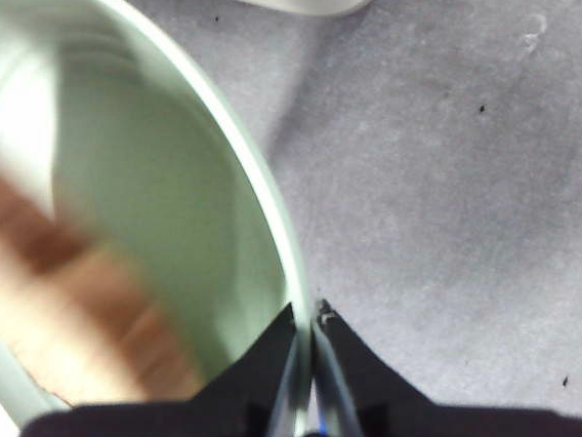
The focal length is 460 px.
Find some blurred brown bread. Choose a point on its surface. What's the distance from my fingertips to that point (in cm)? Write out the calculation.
Where the fingertips would meet: pixel (308, 314), depth ≈ 13.4 cm
Blurred brown bread: pixel (64, 288), depth ≈ 17.1 cm
Forward = object depth − fingertip depth = 17.1 − 13.4 = 3.7 cm
Right of the fingertips ≈ -9.0 cm
Down from the fingertips ≈ -0.3 cm
Distance = √(forward² + right² + down²) = √(3.7² + (-9.0)² + (-0.3)²) = 9.7 cm
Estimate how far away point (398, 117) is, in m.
0.309
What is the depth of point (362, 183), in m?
0.316
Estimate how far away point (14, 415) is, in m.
0.200
